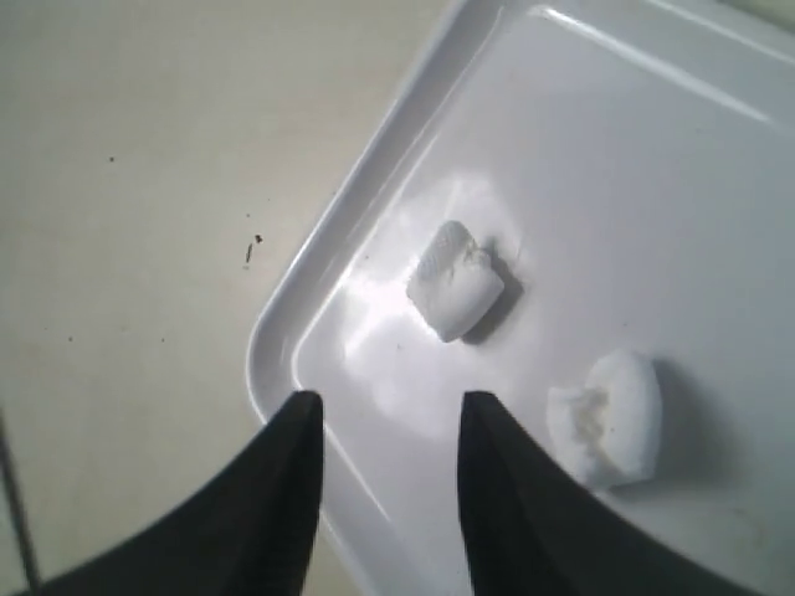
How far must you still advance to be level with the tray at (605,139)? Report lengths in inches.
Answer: 2.9 inches
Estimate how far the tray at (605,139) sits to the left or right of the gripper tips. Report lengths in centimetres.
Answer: Right 6.0 centimetres
